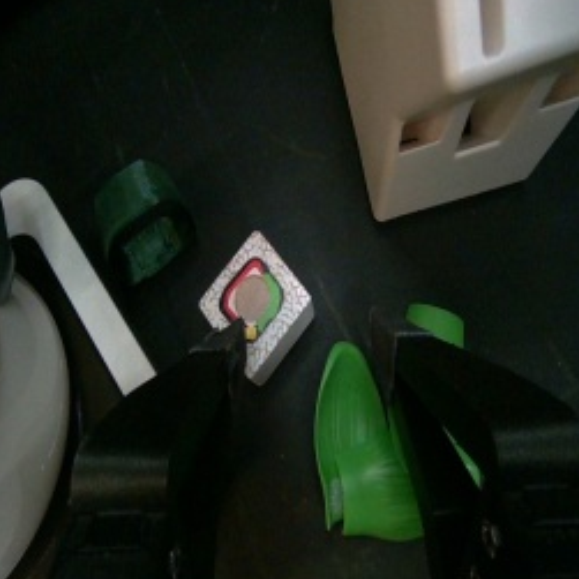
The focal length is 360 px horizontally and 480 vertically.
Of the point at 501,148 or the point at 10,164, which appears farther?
the point at 10,164

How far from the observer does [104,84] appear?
236mm

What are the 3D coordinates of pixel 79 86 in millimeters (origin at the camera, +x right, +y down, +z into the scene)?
(-140, -102, 239)

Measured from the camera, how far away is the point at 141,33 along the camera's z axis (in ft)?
0.79

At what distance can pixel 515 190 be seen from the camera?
175mm

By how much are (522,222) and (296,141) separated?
117 millimetres

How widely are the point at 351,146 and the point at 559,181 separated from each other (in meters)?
0.10

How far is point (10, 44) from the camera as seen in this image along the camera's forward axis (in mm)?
261

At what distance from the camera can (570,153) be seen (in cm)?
17.4

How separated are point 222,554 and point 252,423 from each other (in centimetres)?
4.4

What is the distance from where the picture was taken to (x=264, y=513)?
159 millimetres

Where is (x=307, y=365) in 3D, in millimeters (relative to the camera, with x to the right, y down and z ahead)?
(9, 27, 171)

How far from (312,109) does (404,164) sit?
8.1cm

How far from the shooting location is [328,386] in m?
0.15

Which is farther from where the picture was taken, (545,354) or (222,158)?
(222,158)

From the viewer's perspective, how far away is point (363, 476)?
0.15m

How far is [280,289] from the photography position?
0.514ft

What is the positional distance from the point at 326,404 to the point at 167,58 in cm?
19.3

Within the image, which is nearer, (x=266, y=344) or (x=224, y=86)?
(x=266, y=344)

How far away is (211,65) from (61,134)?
103 mm

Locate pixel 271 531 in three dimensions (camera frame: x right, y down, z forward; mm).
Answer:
(-8, 79, 156)
